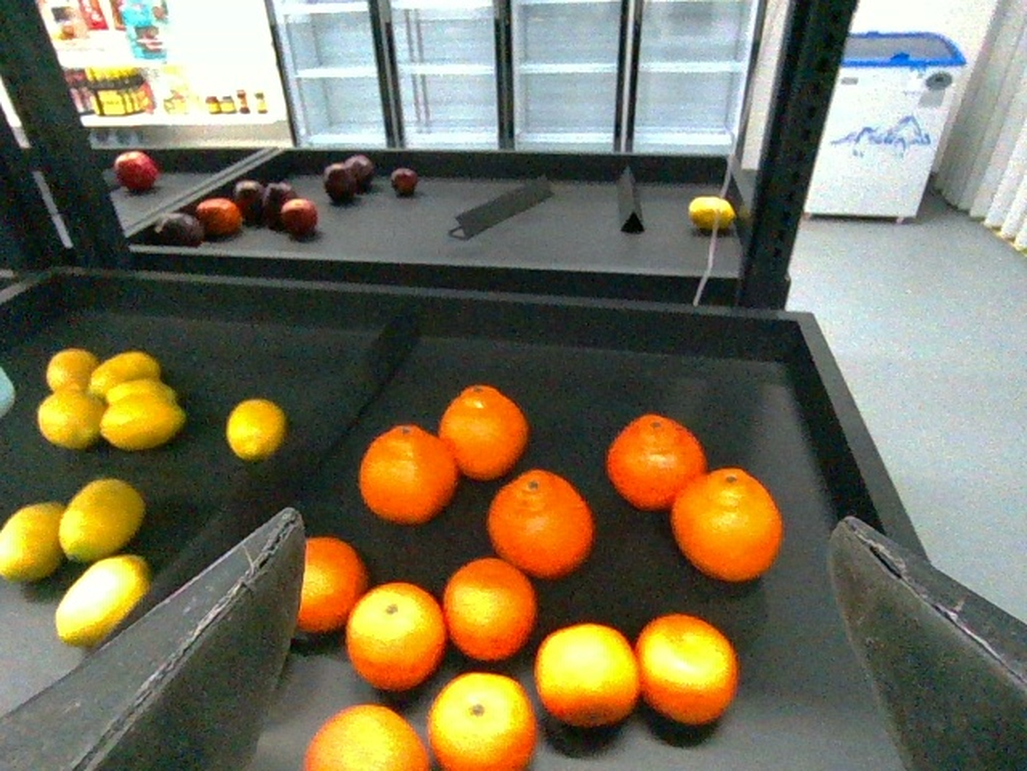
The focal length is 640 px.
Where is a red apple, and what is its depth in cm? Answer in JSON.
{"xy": [297, 212], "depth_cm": 128.3}
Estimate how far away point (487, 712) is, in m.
0.417
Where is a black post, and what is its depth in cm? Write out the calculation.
Position in the image: (796, 143)
Opposite edges: (766, 145), (814, 157)
Size in pixels = √((814 - 766)² + (157 - 145)²) = 49 px
Real size ≈ 6.4 cm
Distance = focal length × real size / size in pixels = 640 × 6.4 / 49 = 83.6 cm
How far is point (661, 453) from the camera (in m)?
0.615
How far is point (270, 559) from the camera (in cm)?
8.6
